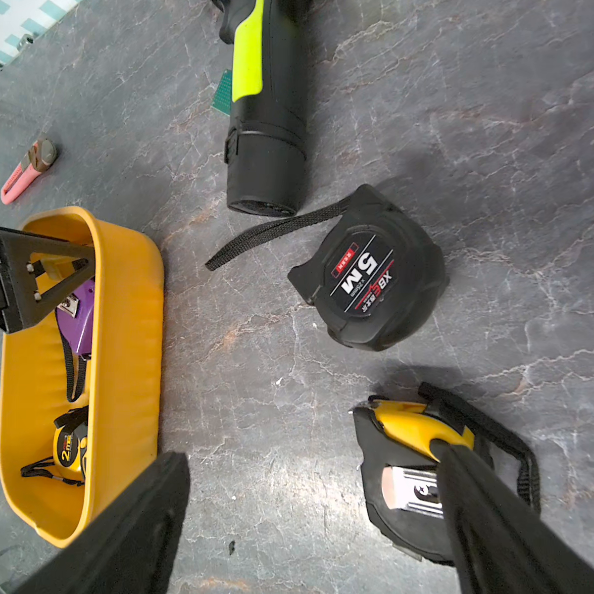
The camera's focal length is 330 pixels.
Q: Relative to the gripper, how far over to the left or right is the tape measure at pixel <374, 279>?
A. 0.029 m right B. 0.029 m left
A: A
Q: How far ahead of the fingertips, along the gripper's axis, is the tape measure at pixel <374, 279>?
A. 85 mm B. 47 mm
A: A
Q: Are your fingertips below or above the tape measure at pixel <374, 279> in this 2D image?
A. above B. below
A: B
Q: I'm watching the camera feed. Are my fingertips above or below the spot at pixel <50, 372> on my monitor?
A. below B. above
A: A
